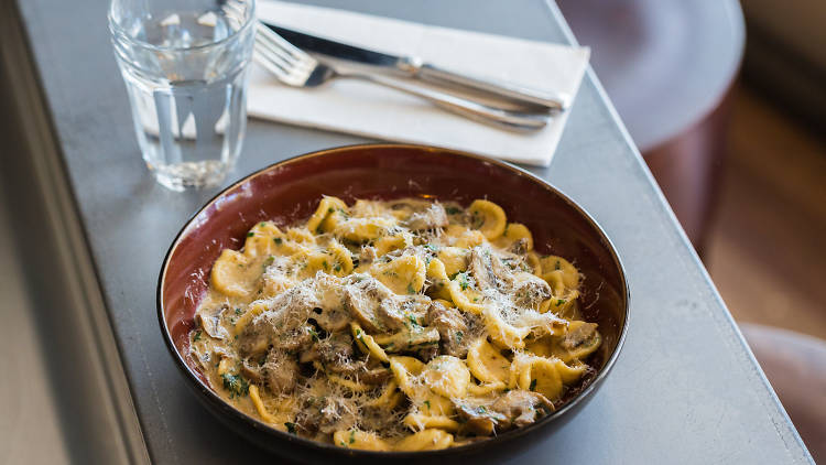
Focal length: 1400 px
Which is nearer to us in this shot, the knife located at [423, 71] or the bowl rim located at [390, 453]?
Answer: The bowl rim
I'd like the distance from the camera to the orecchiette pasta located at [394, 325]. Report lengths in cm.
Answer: 65.4 centimeters
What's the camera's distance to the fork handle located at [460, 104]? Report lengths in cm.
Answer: 84.7 centimeters
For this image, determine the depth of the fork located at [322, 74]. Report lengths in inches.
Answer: 33.9 inches
